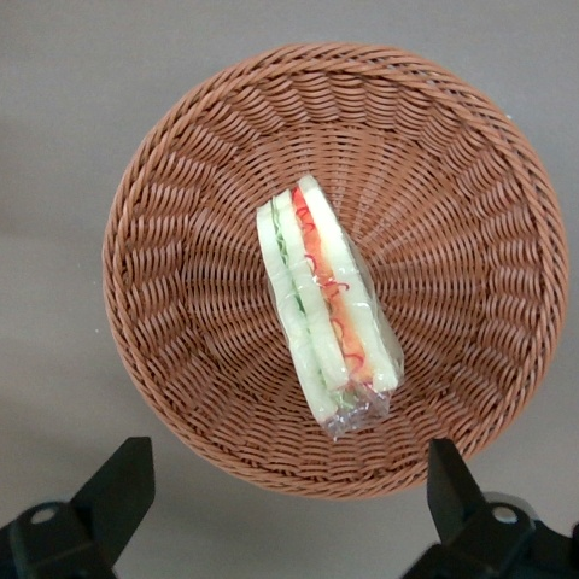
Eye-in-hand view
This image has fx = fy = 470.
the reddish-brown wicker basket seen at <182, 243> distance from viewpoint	33.5 cm
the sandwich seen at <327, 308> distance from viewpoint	24.5 cm
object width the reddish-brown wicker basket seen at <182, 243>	28.8 cm
